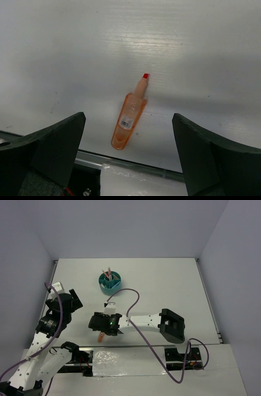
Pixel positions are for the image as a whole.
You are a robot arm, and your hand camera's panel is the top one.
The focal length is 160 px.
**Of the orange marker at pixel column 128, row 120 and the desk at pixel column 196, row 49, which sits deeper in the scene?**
the orange marker

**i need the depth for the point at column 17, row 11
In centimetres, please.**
23.6 cm

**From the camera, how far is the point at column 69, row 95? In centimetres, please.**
24.1 cm

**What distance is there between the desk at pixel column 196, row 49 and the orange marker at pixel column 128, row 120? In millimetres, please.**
117 mm

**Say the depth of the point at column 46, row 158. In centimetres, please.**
8.7 cm

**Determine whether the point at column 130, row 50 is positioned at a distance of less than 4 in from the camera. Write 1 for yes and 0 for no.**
0

